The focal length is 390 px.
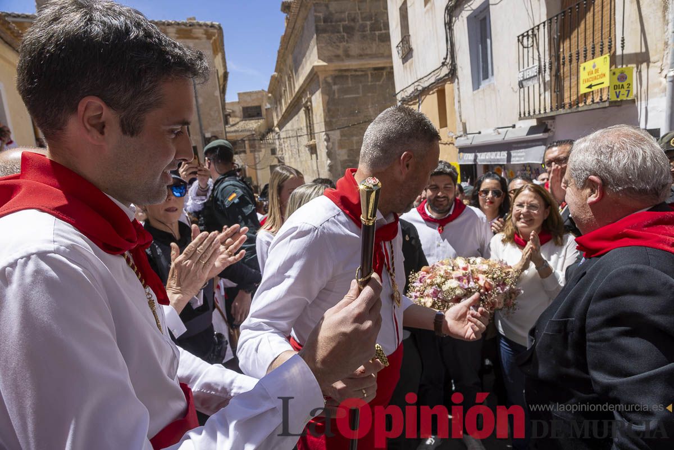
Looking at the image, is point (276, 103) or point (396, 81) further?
point (276, 103)

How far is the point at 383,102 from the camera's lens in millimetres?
15320

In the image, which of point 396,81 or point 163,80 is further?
point 396,81

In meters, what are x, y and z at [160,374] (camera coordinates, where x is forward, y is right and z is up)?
(1.08, -0.49, -0.41)

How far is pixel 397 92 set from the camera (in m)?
13.5

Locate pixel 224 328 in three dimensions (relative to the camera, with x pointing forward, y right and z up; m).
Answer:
(3.63, -1.04, -0.97)

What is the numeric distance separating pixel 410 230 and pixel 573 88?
14.8 feet

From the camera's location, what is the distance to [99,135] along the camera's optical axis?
99 centimetres

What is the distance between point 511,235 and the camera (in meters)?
3.58

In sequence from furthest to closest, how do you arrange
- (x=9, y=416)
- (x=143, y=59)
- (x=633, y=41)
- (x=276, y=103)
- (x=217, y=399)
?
(x=276, y=103) → (x=633, y=41) → (x=217, y=399) → (x=143, y=59) → (x=9, y=416)

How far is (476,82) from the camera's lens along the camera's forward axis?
360 inches

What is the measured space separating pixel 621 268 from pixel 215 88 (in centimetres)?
1940

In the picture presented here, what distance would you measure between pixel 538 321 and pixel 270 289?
1.42m

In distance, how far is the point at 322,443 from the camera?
6.49ft

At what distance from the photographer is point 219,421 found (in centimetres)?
93

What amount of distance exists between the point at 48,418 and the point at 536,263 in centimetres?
321

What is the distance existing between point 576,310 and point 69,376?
186 cm

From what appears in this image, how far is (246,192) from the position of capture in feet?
14.0

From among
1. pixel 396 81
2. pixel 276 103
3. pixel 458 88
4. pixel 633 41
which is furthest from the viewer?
pixel 276 103

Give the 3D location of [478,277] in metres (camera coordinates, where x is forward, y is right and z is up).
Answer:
(2.78, 1.01, -0.37)

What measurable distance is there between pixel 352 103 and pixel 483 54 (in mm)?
6714

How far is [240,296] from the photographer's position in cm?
403

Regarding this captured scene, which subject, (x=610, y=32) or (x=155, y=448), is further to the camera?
(x=610, y=32)
